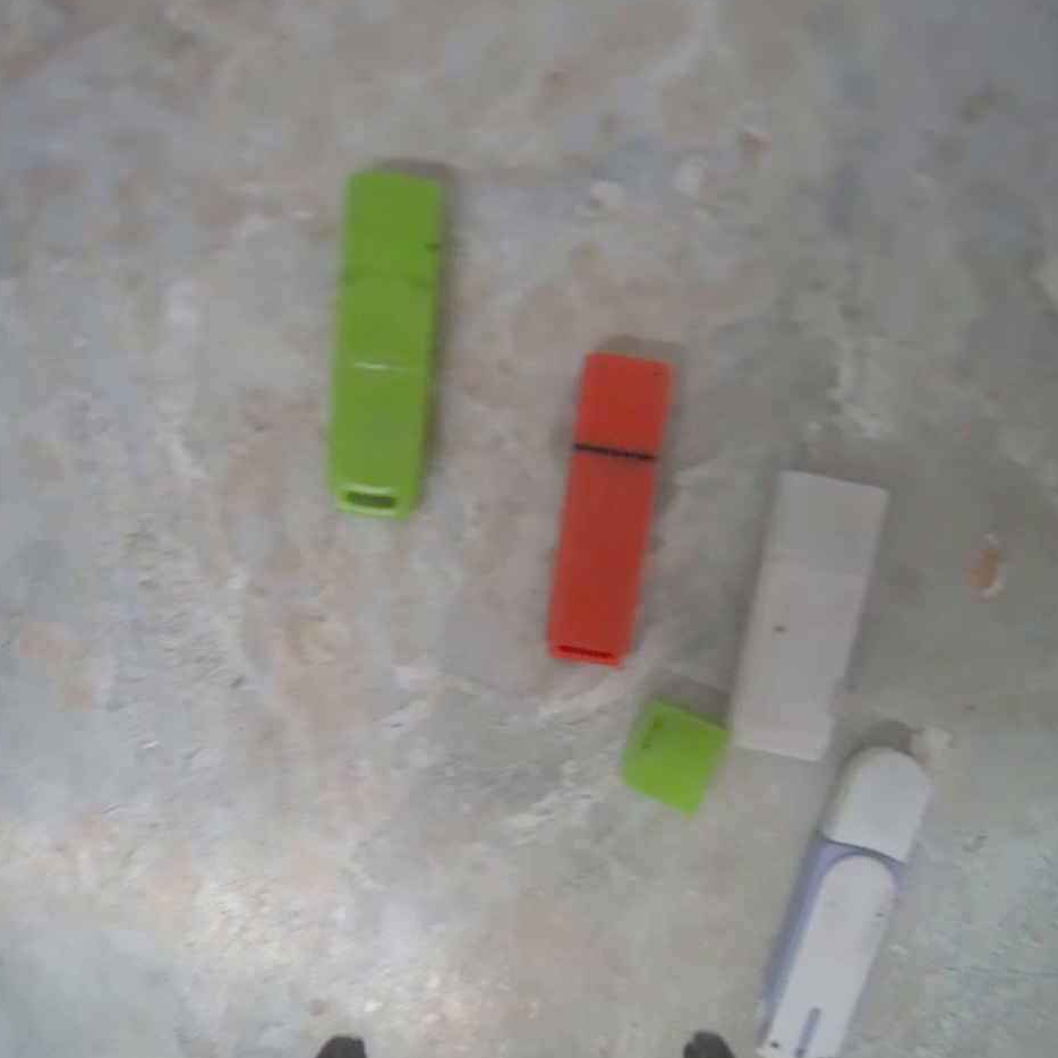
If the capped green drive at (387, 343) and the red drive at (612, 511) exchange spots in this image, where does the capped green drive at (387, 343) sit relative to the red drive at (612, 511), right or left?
Right.
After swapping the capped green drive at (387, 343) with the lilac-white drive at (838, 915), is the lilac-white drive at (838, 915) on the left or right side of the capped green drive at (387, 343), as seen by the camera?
Left.
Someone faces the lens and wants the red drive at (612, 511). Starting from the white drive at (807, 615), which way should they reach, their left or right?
Right.
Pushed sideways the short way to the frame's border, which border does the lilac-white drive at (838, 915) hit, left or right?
Right.
